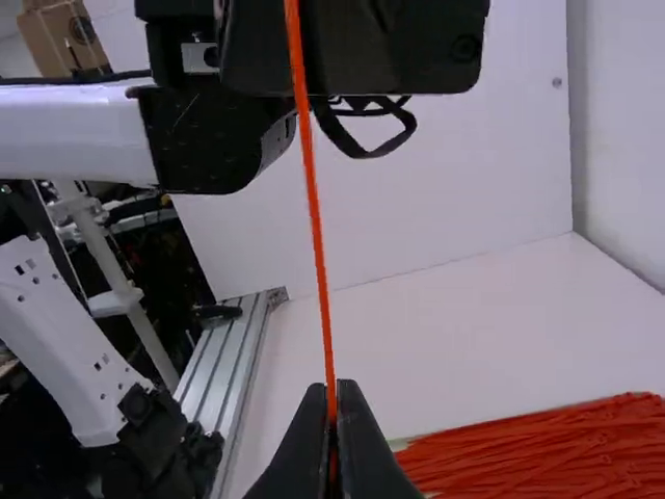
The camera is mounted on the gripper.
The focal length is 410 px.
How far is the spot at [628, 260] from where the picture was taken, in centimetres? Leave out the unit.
72.2
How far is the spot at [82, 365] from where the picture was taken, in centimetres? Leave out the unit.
35.3
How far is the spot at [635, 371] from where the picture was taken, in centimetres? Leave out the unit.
50.9
